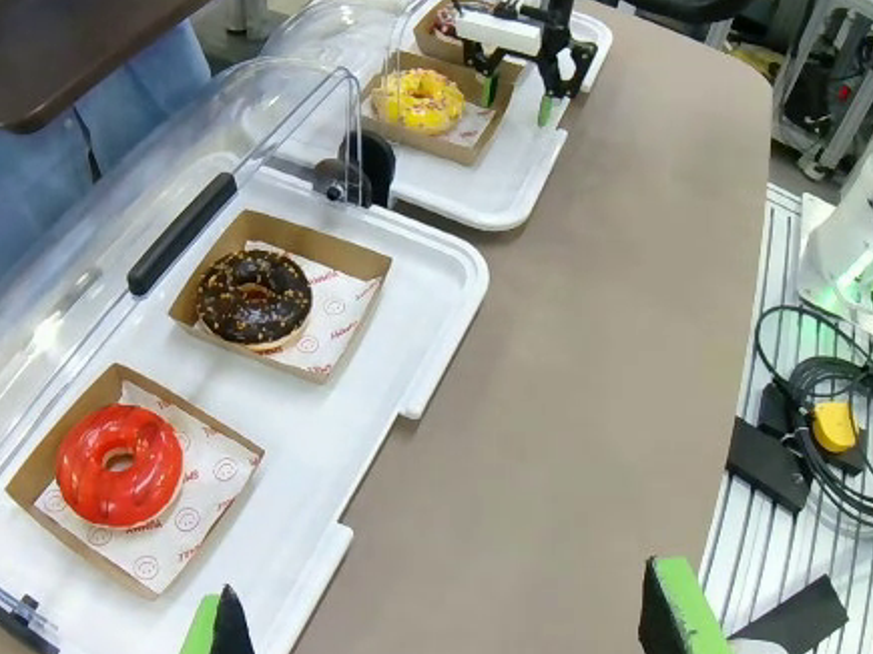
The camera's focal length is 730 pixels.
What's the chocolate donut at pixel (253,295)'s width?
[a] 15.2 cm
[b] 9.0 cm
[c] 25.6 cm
[b]
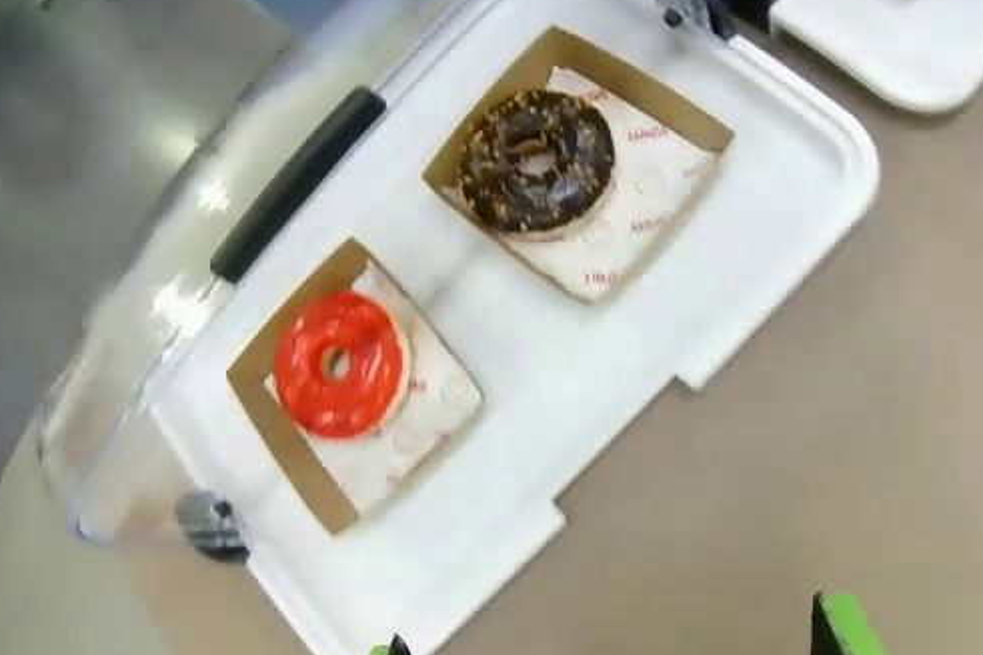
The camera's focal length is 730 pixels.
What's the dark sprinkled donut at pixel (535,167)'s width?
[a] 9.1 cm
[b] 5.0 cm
[a]
